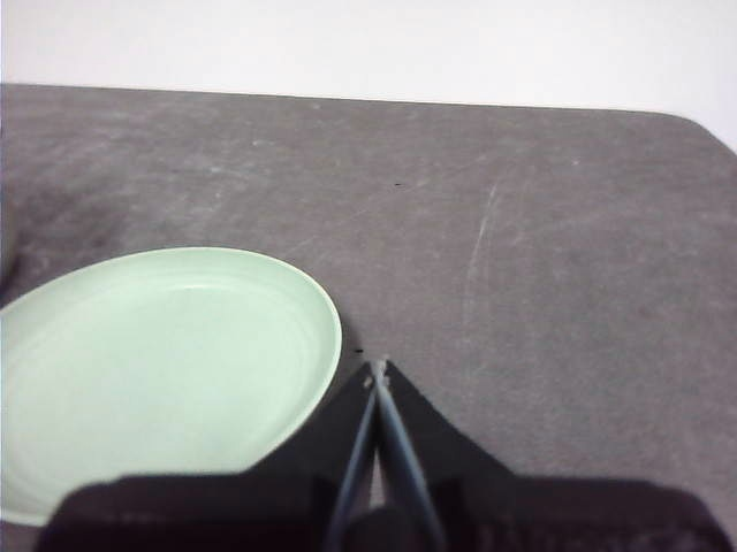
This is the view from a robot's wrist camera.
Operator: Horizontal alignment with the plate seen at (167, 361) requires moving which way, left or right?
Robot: left
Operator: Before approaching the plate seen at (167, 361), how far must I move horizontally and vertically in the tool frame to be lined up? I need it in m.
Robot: left 0.118 m, then down 0.080 m
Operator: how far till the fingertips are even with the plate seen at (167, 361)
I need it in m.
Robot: 0.142 m
